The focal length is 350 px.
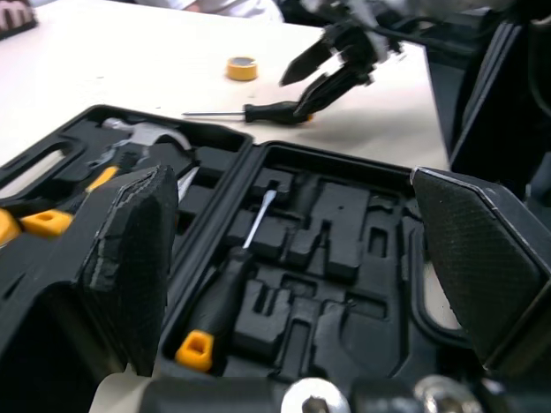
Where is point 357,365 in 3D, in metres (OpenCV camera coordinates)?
(0.046, 0.090, 0.194)

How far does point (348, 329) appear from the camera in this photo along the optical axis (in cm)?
21.5

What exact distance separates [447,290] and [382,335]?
0.468ft

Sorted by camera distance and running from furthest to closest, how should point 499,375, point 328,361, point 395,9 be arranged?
point 395,9 → point 328,361 → point 499,375

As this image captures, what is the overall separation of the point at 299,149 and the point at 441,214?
0.253 m

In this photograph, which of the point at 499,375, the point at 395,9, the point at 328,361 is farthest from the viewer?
the point at 395,9

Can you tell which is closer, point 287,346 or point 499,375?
point 499,375

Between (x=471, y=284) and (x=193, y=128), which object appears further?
(x=193, y=128)

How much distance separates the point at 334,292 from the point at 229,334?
7.7cm

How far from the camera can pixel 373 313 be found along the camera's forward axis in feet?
0.742

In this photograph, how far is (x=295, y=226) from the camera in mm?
280

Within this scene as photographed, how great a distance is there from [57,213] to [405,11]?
0.336 m

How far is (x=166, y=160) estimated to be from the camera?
0.312 metres

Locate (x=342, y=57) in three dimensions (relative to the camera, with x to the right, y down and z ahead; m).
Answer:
(0.066, -0.149, 0.345)

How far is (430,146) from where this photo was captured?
0.406m

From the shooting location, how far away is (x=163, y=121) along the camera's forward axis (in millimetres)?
356

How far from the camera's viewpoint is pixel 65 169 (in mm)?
293

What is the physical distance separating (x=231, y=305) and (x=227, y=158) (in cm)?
15.0

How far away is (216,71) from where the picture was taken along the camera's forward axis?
0.527 m

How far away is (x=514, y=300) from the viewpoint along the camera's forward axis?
6.1 centimetres

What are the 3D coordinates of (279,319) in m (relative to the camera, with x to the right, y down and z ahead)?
(0.002, 0.068, 0.209)

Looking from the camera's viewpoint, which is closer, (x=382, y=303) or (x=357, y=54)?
(x=382, y=303)

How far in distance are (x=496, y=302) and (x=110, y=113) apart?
394 millimetres
